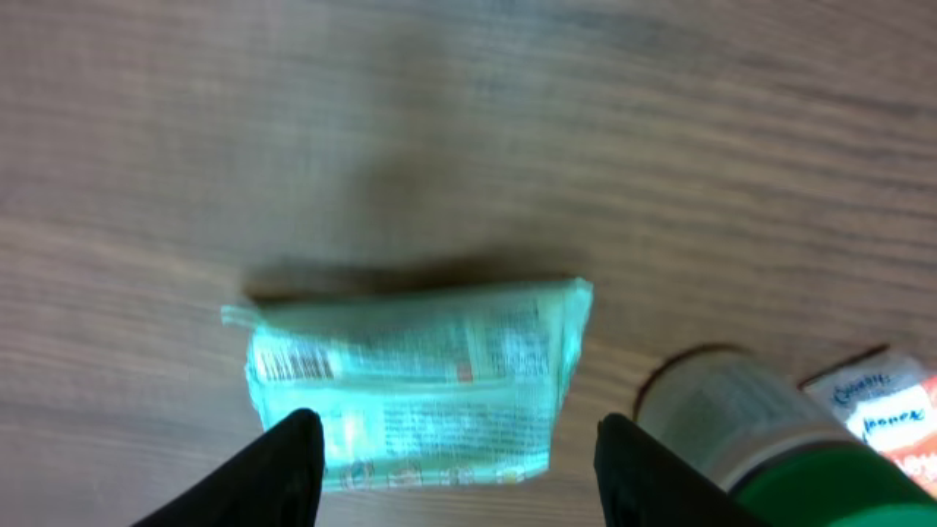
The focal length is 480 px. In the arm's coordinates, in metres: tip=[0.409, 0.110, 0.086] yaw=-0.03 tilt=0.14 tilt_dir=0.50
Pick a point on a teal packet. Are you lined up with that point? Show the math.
Teal packet: pixel (431, 372)
Going straight down, the gripper lands at: (435, 271)
Gap right in the picture ~ -0.004 m
Gap up in the picture ~ -0.022 m
Picture right, in the arm's axes = (cos(yaw), sin(yaw)) = (cos(-0.03), sin(-0.03)) = (1.000, -0.030)
Picture up, in the arm's axes = (-sin(yaw), cos(yaw)) = (0.030, 1.000)
Move = gap right * picture right + gap up * picture up = -0.004 * (1.000, -0.030) + (-0.022) * (0.030, 1.000) = (-0.005, -0.022) m
New position = tip + move = (0.409, 0.110) + (-0.005, -0.022) = (0.404, 0.088) m
Distance to move = sqrt((-0.005)**2 + (-0.022)**2) = 0.023 m
Lined up (within 0.02 m)? 0.023 >= 0.02, so no
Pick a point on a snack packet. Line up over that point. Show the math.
Snack packet: pixel (876, 390)
Going straight down, the gripper lands at: (435, 271)
Gap right in the picture ~ 0.186 m
Gap up in the picture ~ -0.055 m
Picture right, in the arm's axes = (cos(yaw), sin(yaw)) = (cos(-0.03), sin(-0.03)) = (1.000, -0.030)
Picture up, in the arm's axes = (-sin(yaw), cos(yaw)) = (0.030, 1.000)
Move = gap right * picture right + gap up * picture up = 0.186 * (1.000, -0.030) + (-0.055) * (0.030, 1.000) = (0.184, -0.061) m
New position = tip + move = (0.409, 0.110) + (0.184, -0.061) = (0.593, 0.049) m
Distance to move = sqrt(0.184**2 + (-0.061)**2) = 0.194 m
Lined up already (within 0.02 m)? 0.194 >= 0.02, so no
